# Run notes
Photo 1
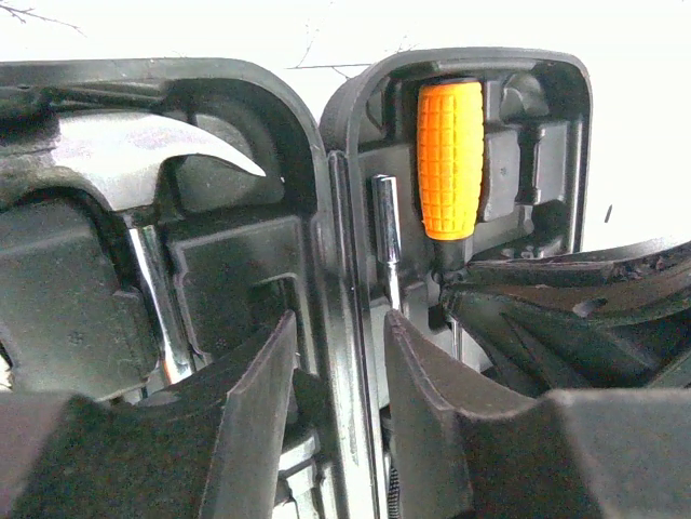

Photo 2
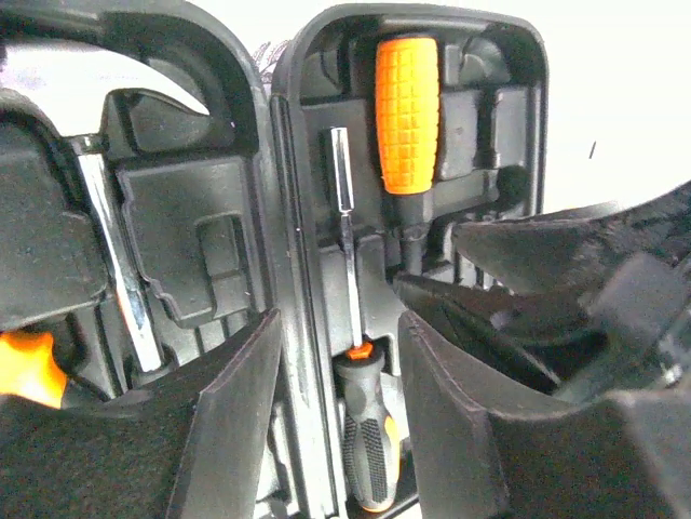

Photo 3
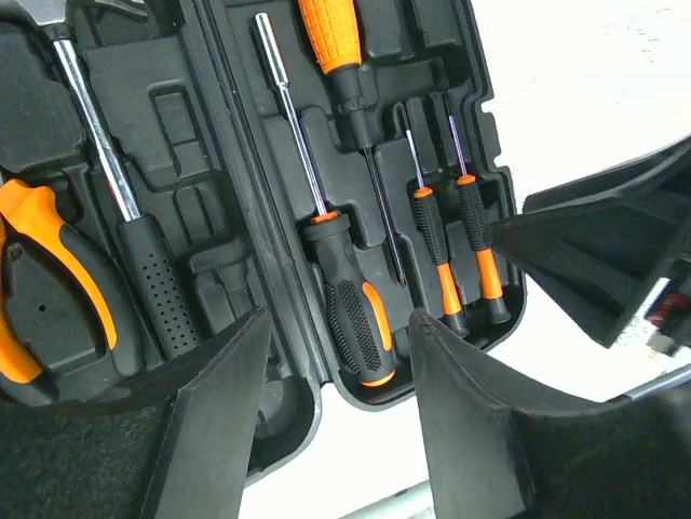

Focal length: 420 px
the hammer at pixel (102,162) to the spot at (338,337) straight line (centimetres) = 13.8
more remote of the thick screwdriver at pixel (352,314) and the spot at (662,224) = thick screwdriver at pixel (352,314)
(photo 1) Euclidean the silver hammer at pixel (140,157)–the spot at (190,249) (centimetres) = 2.7
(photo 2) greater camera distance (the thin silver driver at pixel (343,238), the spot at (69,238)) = thin silver driver at pixel (343,238)
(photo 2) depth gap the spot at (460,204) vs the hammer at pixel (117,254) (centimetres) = 8.6
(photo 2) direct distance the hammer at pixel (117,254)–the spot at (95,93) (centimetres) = 4.8
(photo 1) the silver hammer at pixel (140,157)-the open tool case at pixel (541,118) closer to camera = silver hammer
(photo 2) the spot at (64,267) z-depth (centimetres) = 12.6
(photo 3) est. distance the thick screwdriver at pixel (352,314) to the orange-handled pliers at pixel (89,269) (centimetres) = 12.2
